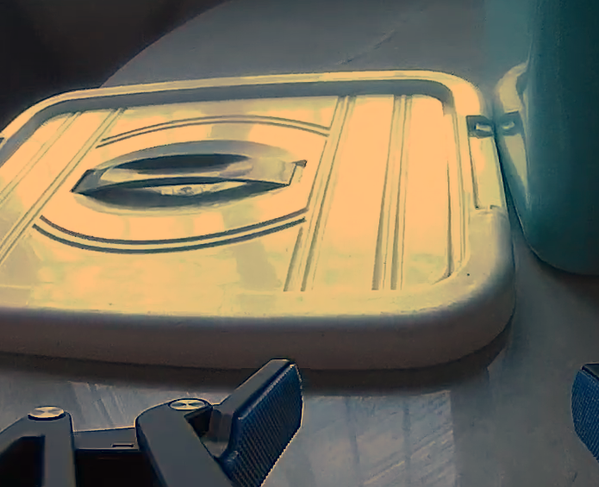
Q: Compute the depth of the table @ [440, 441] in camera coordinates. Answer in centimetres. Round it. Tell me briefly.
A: Roughly 20 centimeters from the viewpoint.
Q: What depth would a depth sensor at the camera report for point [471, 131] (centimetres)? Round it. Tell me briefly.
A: 33 centimeters, roughly.
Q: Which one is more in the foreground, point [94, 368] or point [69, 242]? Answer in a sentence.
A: Point [94, 368] is nearer.
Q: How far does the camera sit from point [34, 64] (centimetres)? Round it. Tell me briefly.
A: Maybe 81 centimeters.
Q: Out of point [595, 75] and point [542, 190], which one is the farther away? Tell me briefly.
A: Farther: point [542, 190]
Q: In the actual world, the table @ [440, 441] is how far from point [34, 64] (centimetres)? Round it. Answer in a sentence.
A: It's about 80 centimeters.
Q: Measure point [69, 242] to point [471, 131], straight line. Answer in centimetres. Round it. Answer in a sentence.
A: The distance is about 21 centimeters.
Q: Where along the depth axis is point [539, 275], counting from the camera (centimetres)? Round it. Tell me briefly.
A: Estimated at 26 centimeters.
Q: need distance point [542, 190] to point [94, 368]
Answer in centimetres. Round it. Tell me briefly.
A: Looks like 19 centimeters.
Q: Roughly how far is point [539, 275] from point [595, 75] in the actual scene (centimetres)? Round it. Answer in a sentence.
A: It comes to 10 centimeters.
